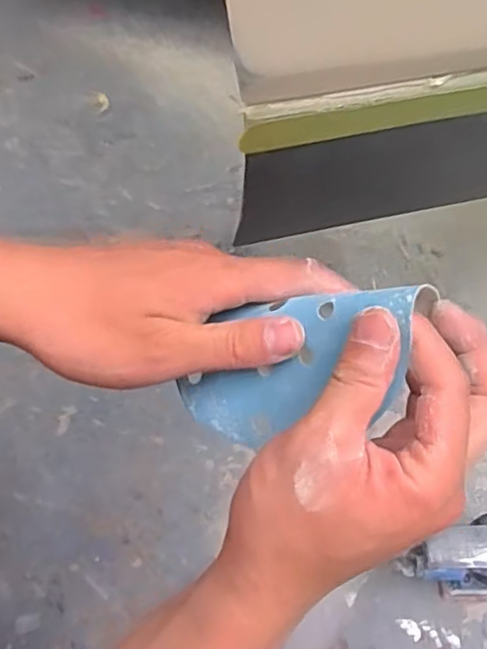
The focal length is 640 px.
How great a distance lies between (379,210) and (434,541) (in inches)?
12.87

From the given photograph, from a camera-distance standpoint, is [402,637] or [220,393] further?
[402,637]

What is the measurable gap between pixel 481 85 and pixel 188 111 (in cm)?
78.9

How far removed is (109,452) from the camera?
29.05 inches

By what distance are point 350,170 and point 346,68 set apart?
7.5 cm

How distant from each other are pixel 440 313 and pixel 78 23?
1.058 meters

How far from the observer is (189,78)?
3.414 feet

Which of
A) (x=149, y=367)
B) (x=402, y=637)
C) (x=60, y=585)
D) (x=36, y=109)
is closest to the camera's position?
(x=149, y=367)

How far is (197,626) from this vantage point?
9.89 inches

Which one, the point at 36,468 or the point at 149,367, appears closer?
the point at 149,367

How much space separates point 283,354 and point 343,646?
0.448m

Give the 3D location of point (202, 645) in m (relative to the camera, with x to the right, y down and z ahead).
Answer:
(-0.015, 0.126, 0.247)

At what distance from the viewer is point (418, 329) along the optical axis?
0.246 meters

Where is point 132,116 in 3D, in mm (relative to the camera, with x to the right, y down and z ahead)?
(-158, -310, 1015)

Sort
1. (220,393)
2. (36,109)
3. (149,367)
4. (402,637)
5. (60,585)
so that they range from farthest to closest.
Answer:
(36,109) > (60,585) > (402,637) > (220,393) > (149,367)

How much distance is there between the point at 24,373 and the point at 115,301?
55.2cm

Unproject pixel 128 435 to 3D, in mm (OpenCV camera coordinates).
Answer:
(-124, 127, 739)

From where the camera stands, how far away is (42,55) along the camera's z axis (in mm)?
1097

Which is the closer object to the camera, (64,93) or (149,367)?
(149,367)

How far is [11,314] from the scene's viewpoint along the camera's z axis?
0.280 m

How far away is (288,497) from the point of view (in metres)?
0.234

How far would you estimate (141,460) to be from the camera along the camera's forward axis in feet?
2.395

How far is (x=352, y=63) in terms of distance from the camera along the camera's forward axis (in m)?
0.252
